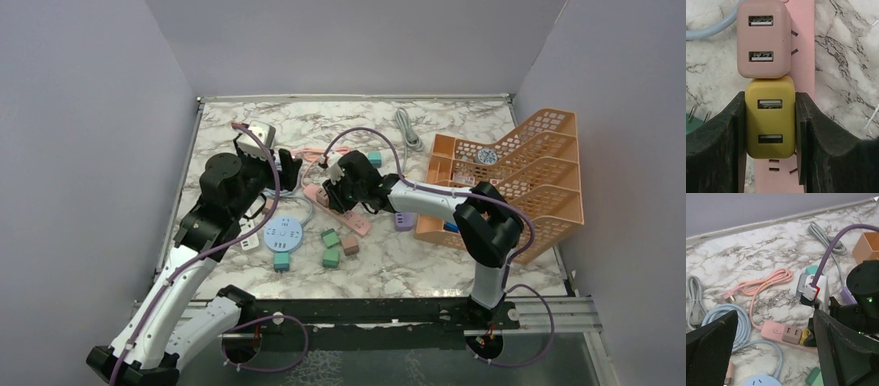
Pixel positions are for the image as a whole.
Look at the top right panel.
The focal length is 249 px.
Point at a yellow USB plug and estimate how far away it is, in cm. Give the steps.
Pixel: (770, 116)
Edges: (770, 79), (770, 158)
Size in the image = 158 − 79 = 79 px
True size ≈ 4.0 cm
Depth = focal length × true size ÷ size in the image = 249 × 4.0 ÷ 79 = 12.6 cm
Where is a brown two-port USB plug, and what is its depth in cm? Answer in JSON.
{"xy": [763, 39], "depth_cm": 12.4}
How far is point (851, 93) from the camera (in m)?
0.195
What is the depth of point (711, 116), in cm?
20.9
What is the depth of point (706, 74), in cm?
20.7
